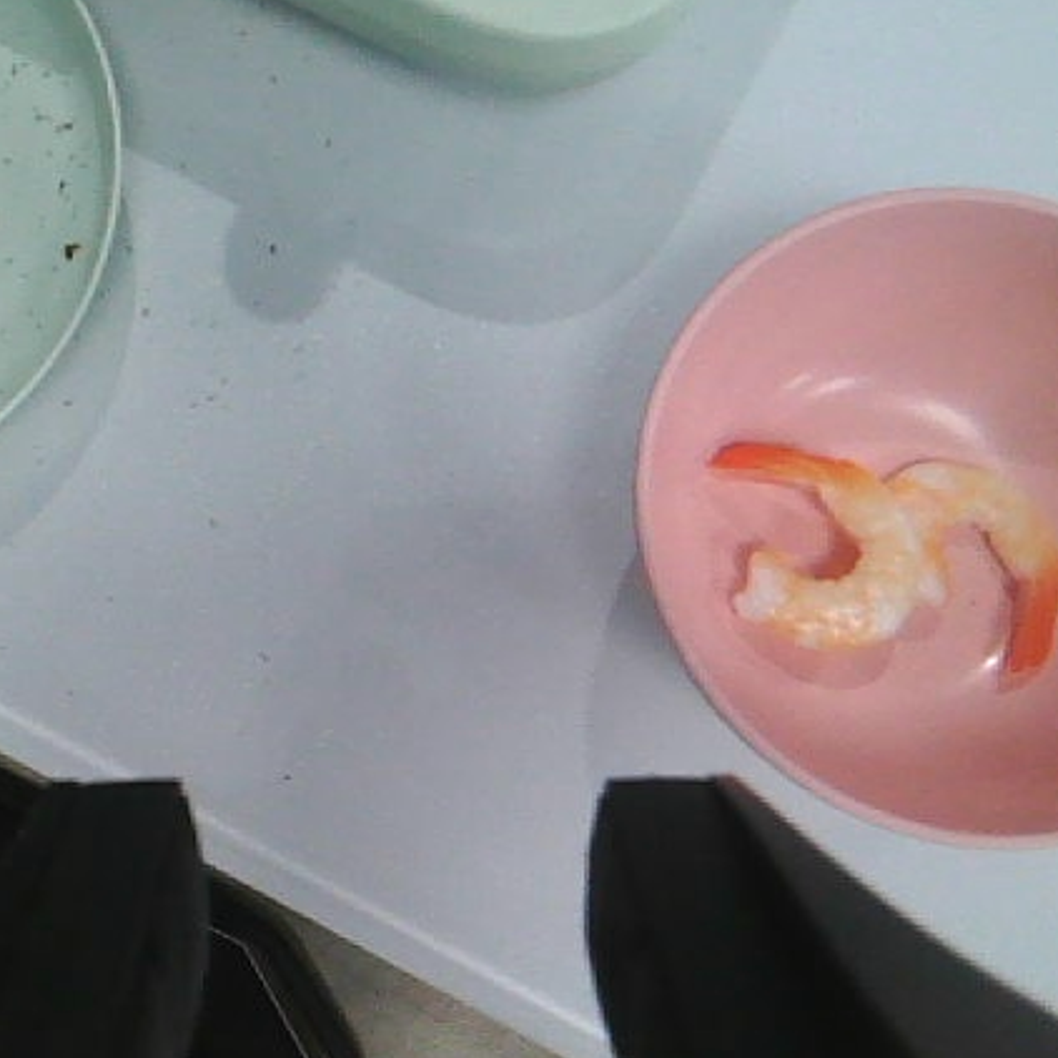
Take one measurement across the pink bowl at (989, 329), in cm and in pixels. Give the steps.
True span ≈ 13.1 cm
Edges: (906, 194), (906, 828)
Span in the image = 828 - 194 = 634 px
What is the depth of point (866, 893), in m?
0.088
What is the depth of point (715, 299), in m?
0.258
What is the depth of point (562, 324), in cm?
32.1
